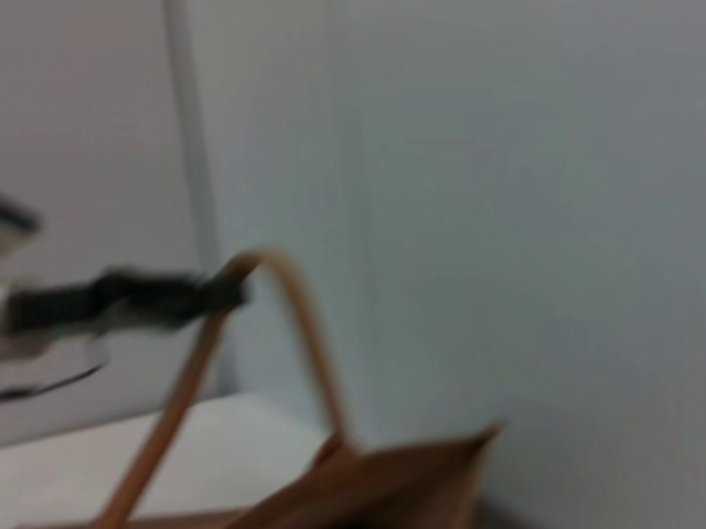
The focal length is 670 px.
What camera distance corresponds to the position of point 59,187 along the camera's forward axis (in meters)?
0.863

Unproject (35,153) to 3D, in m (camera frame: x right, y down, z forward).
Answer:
(-0.408, -0.142, 0.849)

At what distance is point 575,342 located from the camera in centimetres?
46.6

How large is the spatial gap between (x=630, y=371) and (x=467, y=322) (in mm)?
148

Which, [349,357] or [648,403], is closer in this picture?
[648,403]

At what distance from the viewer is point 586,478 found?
0.480 meters

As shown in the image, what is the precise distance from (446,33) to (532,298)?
21.4 centimetres

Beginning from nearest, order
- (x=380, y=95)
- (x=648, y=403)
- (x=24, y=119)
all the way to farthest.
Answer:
(x=648, y=403)
(x=380, y=95)
(x=24, y=119)

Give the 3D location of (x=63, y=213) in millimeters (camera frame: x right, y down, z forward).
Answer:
(-382, -68, 866)

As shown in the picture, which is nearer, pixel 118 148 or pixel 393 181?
pixel 393 181

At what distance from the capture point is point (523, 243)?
19.14 inches

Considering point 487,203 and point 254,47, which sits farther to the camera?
point 254,47

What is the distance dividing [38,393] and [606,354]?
70.3 cm

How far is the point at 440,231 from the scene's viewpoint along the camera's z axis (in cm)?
55.7

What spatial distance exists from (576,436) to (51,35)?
0.784m

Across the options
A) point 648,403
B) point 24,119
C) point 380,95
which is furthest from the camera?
point 24,119

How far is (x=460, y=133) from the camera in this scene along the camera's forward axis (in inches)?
20.50

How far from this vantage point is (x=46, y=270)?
0.856 meters

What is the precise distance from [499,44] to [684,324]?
228mm

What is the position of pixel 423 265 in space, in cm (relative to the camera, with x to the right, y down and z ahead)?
(5.5, -0.1, 58.5)

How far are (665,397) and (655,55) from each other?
0.206 m

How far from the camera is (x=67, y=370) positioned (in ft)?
2.853

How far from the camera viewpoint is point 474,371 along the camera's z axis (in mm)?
556
